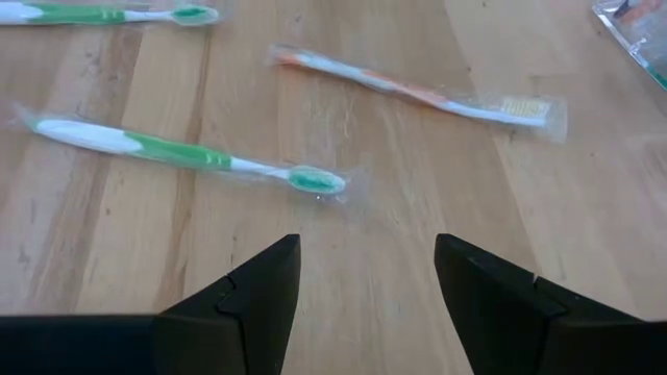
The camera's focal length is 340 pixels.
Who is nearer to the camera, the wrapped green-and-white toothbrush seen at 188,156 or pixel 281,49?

wrapped green-and-white toothbrush seen at 188,156

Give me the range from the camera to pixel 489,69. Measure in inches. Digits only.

9.9

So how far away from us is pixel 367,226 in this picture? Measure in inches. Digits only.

7.3

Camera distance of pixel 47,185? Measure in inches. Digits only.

7.1

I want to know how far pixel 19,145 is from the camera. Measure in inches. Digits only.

7.4

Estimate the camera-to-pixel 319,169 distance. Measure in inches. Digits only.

7.6

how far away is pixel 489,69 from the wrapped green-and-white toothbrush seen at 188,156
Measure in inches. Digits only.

8.7

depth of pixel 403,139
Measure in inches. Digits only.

8.5

